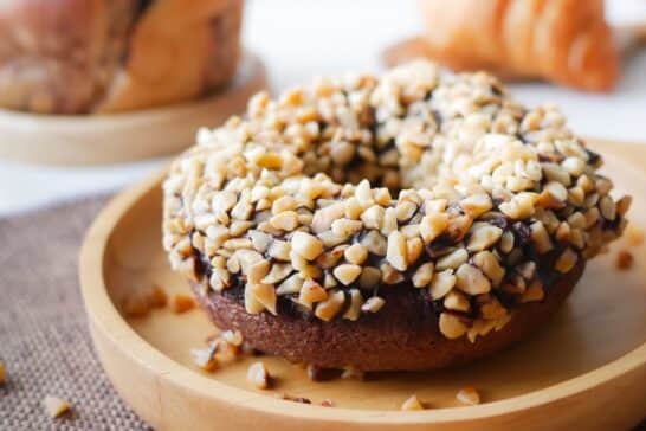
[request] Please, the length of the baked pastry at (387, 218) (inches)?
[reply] 3.3 inches or so.
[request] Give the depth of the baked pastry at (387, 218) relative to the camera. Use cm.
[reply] 26.4 centimeters or so.
